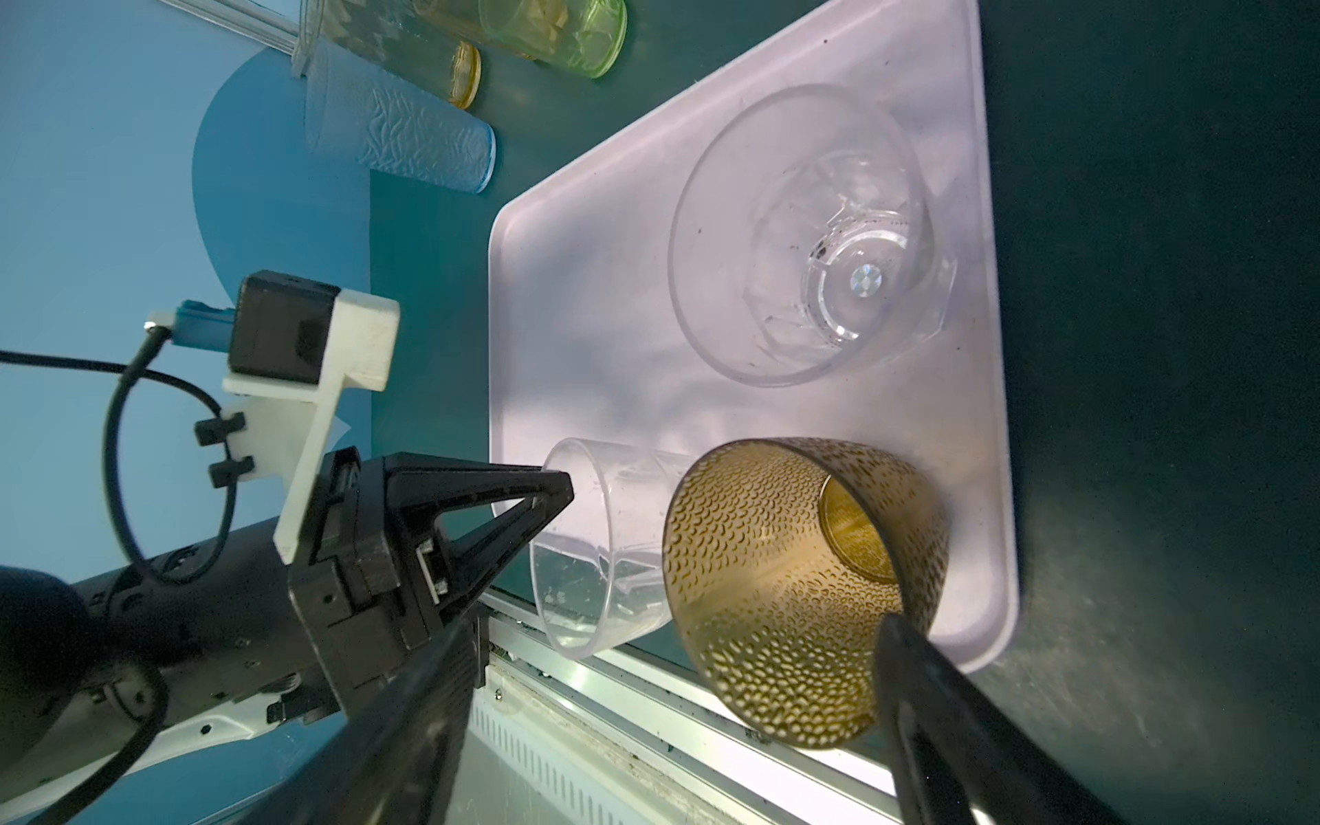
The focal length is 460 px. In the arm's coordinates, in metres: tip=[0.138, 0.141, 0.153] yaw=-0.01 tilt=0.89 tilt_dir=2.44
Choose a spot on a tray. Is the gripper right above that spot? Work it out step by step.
Tray: pixel (598, 370)
Spot straight below the gripper: (890, 515)
Gap right in the image ≈ -0.196 m
Gap up in the image ≈ 0.068 m
Image right, in the arm's axes = (cos(yaw), sin(yaw)) = (cos(-0.01), sin(-0.01)) = (1.000, -0.010)
Image up, in the arm's axes = (-sin(yaw), cos(yaw)) = (0.010, 1.000)
Move = gap right × image right + gap up × image up = -0.196 × (1.000, -0.010) + 0.068 × (0.010, 1.000) = (-0.195, 0.070) m
New position = tip + move = (0.138, 0.141) + (-0.195, 0.070) = (-0.057, 0.211) m
Distance to move = √((-0.195)² + 0.070²) = 0.207 m
Lined up (within 0.02 m)? 0.207 ≥ 0.02, so no
